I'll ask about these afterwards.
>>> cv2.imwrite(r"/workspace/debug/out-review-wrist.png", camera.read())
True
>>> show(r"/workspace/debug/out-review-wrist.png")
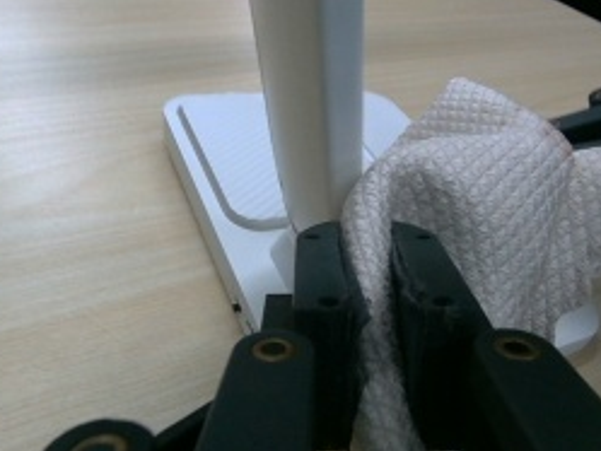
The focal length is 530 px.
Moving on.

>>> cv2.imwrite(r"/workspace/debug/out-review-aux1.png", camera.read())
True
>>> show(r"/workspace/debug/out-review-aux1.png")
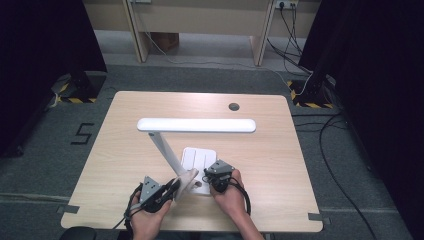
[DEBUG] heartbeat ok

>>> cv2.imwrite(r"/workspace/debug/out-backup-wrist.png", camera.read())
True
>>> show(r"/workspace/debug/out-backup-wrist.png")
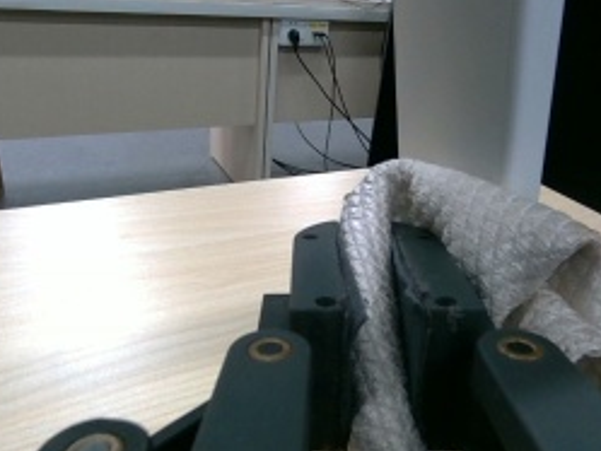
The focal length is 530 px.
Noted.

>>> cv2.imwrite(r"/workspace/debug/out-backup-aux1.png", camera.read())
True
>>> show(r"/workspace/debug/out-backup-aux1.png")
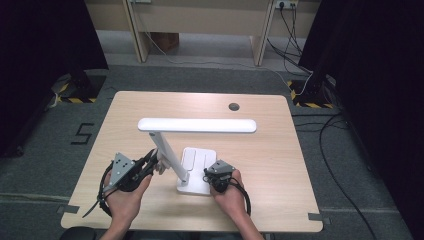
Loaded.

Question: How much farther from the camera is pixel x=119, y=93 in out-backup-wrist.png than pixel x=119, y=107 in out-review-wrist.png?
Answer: 1337 mm

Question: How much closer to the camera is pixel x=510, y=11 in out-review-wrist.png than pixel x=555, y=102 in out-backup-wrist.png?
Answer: 857 mm

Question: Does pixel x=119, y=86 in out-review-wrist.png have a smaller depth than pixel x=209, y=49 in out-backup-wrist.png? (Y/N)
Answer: Y

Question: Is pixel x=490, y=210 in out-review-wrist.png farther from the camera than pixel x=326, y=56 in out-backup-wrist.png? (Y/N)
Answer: N

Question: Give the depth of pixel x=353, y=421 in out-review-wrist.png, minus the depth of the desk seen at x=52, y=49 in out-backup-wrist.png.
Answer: -1394 mm

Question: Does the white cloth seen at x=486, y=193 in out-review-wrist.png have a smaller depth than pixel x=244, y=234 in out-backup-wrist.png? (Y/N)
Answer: Y

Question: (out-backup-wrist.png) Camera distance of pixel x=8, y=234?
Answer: ~461 mm

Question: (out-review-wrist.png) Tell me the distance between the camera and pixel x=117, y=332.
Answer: ~168 mm

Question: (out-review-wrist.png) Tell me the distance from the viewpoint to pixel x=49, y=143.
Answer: ~236 mm

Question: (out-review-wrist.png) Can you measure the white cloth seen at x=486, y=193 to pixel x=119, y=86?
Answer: ~229 mm

